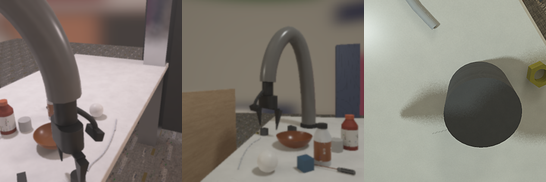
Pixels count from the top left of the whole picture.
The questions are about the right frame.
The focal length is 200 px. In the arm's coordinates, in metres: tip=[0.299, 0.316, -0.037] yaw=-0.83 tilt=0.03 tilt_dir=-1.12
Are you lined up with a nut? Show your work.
Nut: at (543, 79)
Where the gripper would land: (466, 143)
Error right in the picture ≈ 0.047 m
Error up in the picture ≈ 0.023 m
Picture right, in the arm's axes = (cos(yaw), sin(yaw)) = (cos(-0.83), sin(-0.83)) = (0.675, -0.738)
Picture up, in the arm's axes = (-sin(yaw), cos(yaw)) = (0.738, 0.675)
Move = error right × picture right + error up × picture up = 0.047 × (0.675, -0.738) + 0.023 × (0.738, 0.675) = (0.049, -0.019) m
Goal = tip + move = (0.299, 0.316) + (0.049, -0.019) = (0.348, 0.297) m
Length of the move = √(0.049² + (-0.019)²) = 0.053 m
Lined up (within 0.02 m)? 0.053 ≥ 0.02, so no
